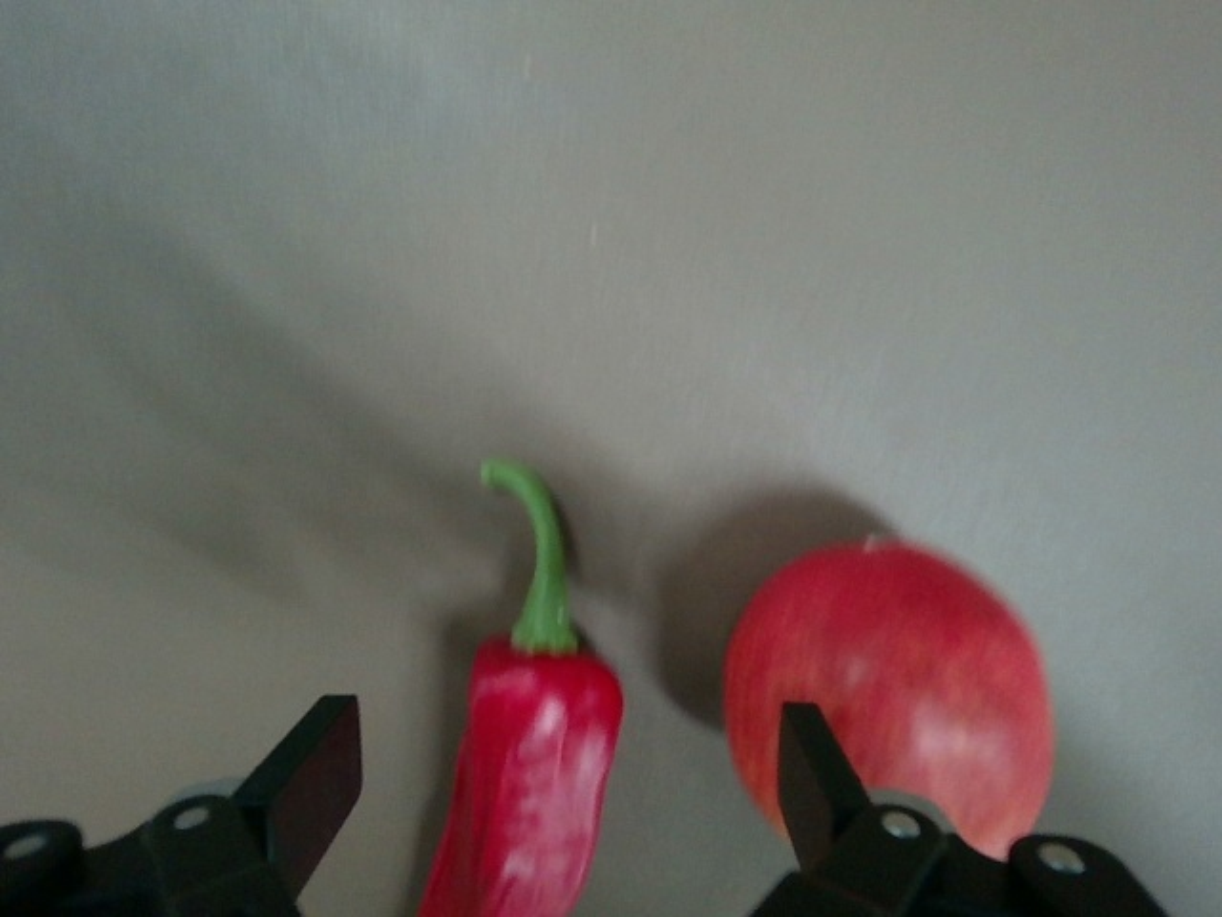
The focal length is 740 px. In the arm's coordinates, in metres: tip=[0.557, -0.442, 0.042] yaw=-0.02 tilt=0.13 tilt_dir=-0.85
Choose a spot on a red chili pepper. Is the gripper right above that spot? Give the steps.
Red chili pepper: at (545, 702)
Going straight down, the gripper lands at: (568, 699)
Offset right in the picture ≈ -0.005 m
Offset up in the picture ≈ 0.000 m
Picture right, in the arm's axes = (cos(yaw), sin(yaw)) = (cos(-0.02), sin(-0.02)) = (1.000, -0.020)
Picture up, in the arm's axes = (-sin(yaw), cos(yaw)) = (0.020, 1.000)
Move = offset right × picture right + offset up × picture up = -0.005 × (1.000, -0.020) + 0.000 × (0.020, 1.000) = (-0.005, 0.000) m
Goal = tip + move = (0.557, -0.442) + (-0.005, 0.000) = (0.552, -0.442) m
Distance to move = √((-0.005)² + 0.000²) = 0.005 m
Lined up (within 0.02 m)? 0.005 < 0.02, so yes
